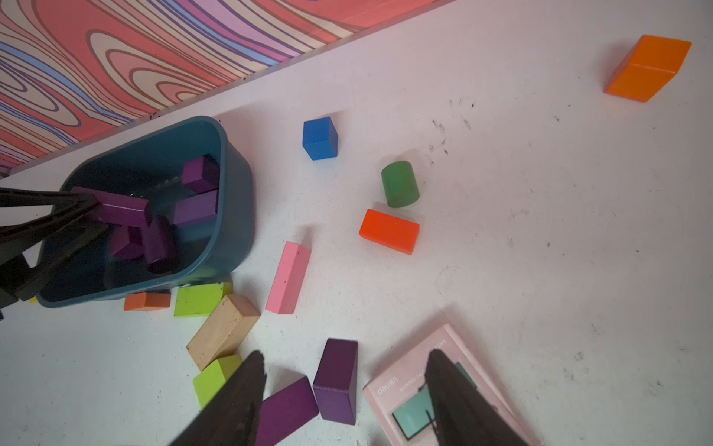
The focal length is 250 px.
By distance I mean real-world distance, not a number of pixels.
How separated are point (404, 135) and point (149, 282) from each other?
0.921ft

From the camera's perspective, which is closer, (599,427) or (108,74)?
(599,427)

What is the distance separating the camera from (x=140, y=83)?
1.300 feet

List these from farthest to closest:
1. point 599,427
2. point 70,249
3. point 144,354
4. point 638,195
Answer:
point 144,354
point 70,249
point 638,195
point 599,427

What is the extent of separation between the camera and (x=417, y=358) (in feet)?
0.625

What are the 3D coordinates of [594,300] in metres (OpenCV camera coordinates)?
(0.186, 0.053, 0.185)

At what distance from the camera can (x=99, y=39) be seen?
33.8cm

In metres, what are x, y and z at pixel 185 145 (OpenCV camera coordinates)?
(-0.191, -0.086, 0.301)

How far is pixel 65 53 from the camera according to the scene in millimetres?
348

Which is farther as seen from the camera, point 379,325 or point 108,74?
point 108,74

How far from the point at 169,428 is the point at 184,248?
17.5 cm

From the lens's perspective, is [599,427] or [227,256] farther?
[227,256]

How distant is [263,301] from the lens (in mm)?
261

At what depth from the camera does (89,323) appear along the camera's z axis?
323 mm

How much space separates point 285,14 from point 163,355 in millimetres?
419

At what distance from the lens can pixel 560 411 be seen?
17.3cm

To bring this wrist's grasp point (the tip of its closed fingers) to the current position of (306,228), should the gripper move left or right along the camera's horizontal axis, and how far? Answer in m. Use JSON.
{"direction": "left", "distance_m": 0.042}

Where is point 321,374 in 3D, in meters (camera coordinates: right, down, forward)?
(-0.018, 0.114, 0.202)

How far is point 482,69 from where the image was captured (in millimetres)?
265

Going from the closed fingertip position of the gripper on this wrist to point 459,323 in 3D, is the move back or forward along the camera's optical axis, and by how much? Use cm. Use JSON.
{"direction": "forward", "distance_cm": 11.0}

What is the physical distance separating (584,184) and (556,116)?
66 mm

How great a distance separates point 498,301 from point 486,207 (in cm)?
7.5

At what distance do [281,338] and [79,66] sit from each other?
1.550 feet

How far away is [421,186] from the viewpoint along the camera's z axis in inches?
9.74

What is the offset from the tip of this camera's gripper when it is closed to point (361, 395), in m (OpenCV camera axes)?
(0.014, 0.085, 0.116)

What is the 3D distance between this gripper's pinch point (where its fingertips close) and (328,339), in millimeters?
144

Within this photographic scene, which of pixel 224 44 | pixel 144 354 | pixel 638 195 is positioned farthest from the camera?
pixel 224 44
